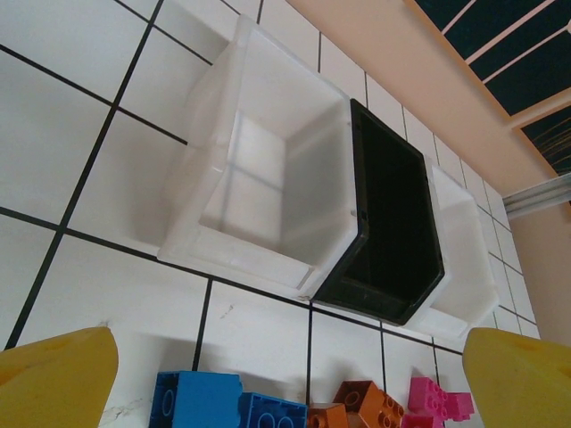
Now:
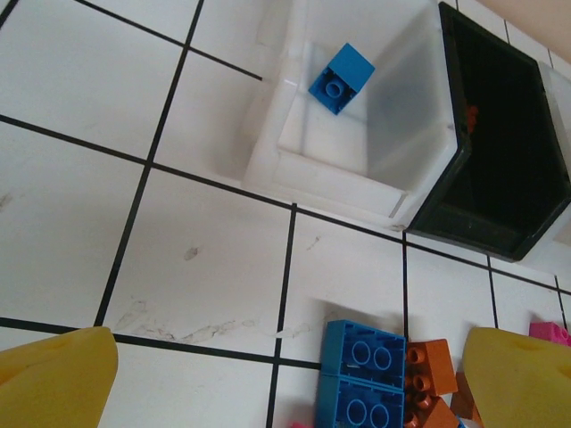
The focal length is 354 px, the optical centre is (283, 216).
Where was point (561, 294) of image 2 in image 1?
[436, 349]
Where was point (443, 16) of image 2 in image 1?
[354, 111]
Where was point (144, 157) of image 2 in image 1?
[57, 222]
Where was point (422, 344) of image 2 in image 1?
[323, 411]
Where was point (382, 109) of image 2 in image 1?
[298, 182]
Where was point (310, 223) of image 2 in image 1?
[226, 291]
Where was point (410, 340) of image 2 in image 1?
[312, 404]
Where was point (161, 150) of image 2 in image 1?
[77, 215]
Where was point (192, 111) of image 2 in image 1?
[113, 173]
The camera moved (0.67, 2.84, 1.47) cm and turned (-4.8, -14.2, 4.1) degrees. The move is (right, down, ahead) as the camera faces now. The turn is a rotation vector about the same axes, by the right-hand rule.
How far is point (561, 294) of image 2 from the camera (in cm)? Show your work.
Same point in image 1: (436, 349)
Lens distortion: small
Without the rotation = (436, 349) rotated by (4.8, 14.2, -4.1) degrees = (559, 318)
Parallax in y = 318 - 294 = 24 px
Pixels from centre = 318 - 216 = 102 px
Depth = (focal length × move down - pixels from centre × move ahead) / parallax = (354 × 2.84 - 102 × 1.47) / 24 = (1005.36 - 149.94) / 24 = 855.42 / 24 = 35.6 cm
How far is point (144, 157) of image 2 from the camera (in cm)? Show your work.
Same point in image 1: (57, 222)
Lens distortion: small
Without the rotation = (57, 222) rotated by (4.8, 14.2, -4.1) degrees = (165, 205)
Parallax in y = 205 - 157 = 48 px
Pixels from centre = 205 - 216 = -11 px
Depth = (focal length × move down - pixels from centre × move ahead) / parallax = (354 × 2.84 - (-11) × 1.47) / 48 = (1005.36 - (-16.17)) / 48 = 1021.53 / 48 = 21.3 cm
